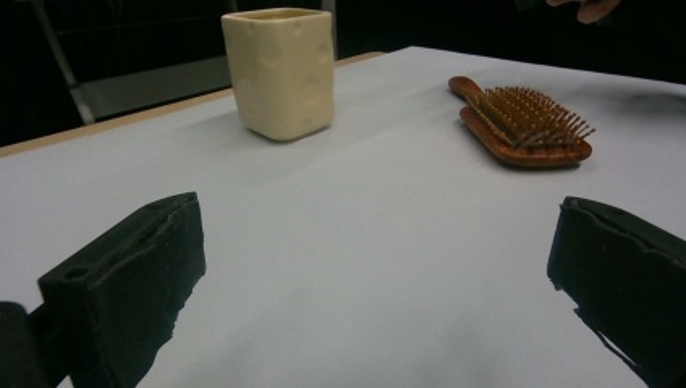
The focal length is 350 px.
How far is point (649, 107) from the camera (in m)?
0.409
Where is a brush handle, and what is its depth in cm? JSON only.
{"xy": [465, 89], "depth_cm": 43.2}
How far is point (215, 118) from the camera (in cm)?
41.5
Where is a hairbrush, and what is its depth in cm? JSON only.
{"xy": [533, 133], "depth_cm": 29.4}
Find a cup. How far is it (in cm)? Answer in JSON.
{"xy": [277, 37], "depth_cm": 29.1}
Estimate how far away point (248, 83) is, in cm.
32.9
